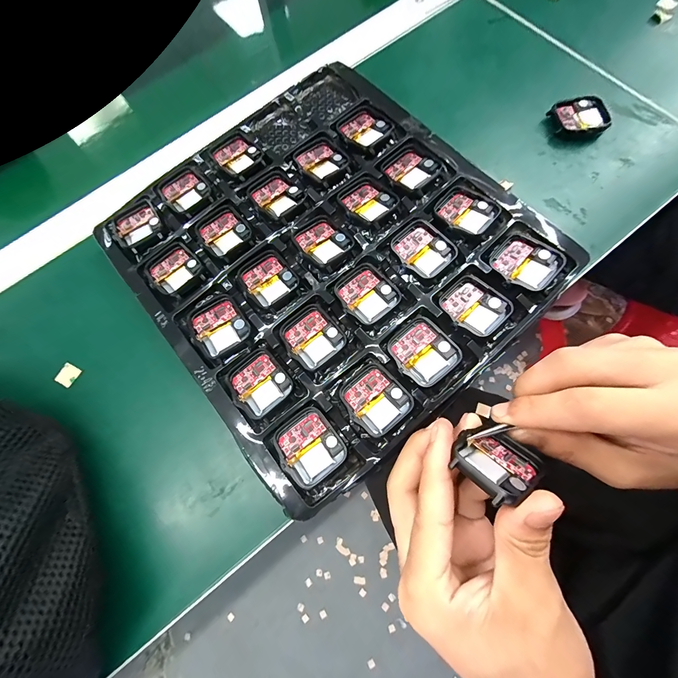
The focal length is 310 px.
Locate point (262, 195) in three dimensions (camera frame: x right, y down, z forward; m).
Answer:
(-0.062, -0.116, 0.248)

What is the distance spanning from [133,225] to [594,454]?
0.354 meters

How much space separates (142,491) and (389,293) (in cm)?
22.5

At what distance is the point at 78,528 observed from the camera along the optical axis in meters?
0.193

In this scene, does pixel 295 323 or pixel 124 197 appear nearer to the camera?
pixel 295 323

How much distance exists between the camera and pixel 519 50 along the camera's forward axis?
0.306 metres

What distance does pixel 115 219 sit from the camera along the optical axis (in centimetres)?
25.7

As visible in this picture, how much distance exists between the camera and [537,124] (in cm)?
27.9

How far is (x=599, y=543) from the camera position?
297 millimetres

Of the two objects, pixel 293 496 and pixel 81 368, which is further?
pixel 81 368

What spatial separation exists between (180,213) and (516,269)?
0.869 feet

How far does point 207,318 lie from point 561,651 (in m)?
0.258

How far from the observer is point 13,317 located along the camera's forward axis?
0.263 meters

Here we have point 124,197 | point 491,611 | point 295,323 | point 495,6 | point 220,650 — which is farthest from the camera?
point 220,650

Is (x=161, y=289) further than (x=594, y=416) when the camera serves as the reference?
Yes

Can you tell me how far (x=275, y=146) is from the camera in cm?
27.0

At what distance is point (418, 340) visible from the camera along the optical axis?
0.211m

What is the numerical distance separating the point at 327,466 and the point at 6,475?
189 mm

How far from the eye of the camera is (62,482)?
20.0 cm

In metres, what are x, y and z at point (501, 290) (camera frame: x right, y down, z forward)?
(0.115, -0.034, 0.217)

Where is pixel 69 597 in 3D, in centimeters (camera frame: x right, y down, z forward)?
(-15.0, 14.4, 17.1)

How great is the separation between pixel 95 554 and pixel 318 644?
0.848 metres

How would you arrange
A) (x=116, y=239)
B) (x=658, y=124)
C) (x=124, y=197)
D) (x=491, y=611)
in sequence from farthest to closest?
(x=124, y=197) > (x=658, y=124) > (x=116, y=239) > (x=491, y=611)
